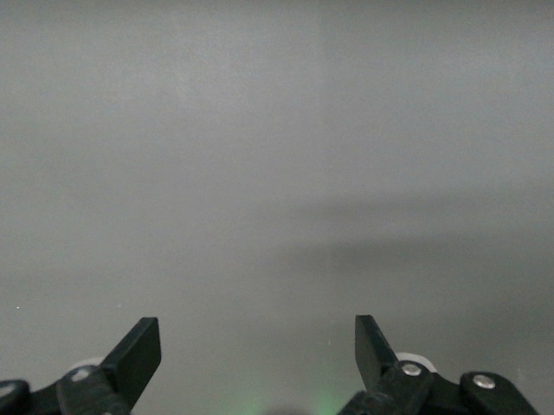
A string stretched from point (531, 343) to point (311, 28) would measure 67.7 cm.
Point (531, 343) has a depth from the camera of 61.6 cm.
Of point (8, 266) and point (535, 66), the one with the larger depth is point (8, 266).
